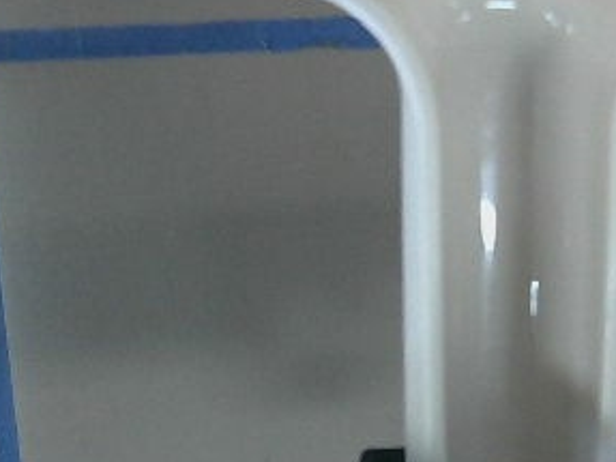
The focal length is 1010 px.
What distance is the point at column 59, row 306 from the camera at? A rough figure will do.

0.33 metres

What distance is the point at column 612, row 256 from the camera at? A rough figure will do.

0.14 metres

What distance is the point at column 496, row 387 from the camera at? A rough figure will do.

0.15 metres

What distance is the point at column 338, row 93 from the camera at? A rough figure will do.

0.32 metres

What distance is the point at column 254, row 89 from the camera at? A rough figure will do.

0.32 metres

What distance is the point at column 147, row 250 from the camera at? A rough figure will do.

0.33 metres

